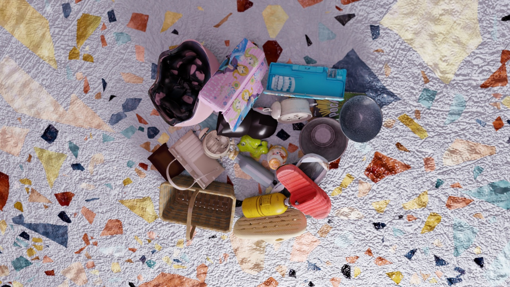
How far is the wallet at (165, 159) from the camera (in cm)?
126.3
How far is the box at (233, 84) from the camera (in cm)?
100.8
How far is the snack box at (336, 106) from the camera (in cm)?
111.0
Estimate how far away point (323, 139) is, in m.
1.09
